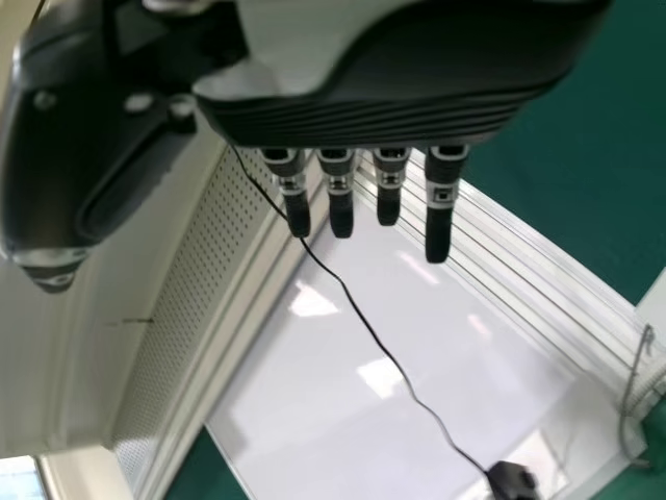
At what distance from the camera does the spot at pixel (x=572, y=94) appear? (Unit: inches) The spot at pixel (x=572, y=94) sits about 17.8 in away.
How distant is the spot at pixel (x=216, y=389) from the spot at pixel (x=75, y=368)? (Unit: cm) Around 47.4 cm.
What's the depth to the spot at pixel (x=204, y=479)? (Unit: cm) Depth: 83.3 cm.
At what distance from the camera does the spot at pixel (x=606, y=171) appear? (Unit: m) Maybe 0.428 m.
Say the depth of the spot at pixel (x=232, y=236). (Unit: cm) Roughly 82.9 cm from the viewpoint.
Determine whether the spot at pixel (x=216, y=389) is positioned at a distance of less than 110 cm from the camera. yes
